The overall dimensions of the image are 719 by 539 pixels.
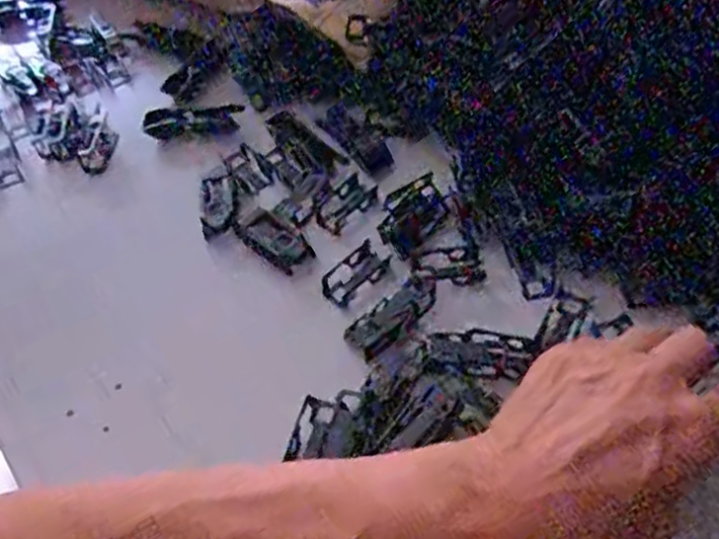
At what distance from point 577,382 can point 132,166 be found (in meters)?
0.335

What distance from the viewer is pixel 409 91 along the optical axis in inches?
17.80

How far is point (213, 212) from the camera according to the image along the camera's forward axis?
435 millimetres

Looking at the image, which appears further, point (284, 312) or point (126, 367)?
point (126, 367)

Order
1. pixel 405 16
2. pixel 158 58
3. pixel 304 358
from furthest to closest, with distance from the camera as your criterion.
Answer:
pixel 158 58, pixel 405 16, pixel 304 358

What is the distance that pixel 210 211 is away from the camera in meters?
0.435

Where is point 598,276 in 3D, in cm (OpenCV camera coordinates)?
(12.6, 0.4, 37.7)

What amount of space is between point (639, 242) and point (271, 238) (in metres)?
0.204

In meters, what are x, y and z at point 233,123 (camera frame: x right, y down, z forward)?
(-0.085, -0.098, 0.481)

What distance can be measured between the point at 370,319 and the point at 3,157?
1.008 feet

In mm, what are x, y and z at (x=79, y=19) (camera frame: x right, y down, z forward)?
(-225, -201, 573)

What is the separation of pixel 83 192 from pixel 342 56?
0.198m

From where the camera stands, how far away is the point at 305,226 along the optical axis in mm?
425

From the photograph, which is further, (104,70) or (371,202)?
(104,70)

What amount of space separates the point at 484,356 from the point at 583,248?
0.275ft

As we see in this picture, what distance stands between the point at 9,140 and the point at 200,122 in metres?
0.145

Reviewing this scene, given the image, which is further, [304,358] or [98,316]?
[98,316]

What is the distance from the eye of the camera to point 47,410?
476 mm

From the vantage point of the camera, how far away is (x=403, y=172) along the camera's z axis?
1.409ft

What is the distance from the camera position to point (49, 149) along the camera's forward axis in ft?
1.614

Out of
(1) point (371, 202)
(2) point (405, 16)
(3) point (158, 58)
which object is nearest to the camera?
(1) point (371, 202)

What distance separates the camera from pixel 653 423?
256mm

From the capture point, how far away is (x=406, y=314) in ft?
1.244
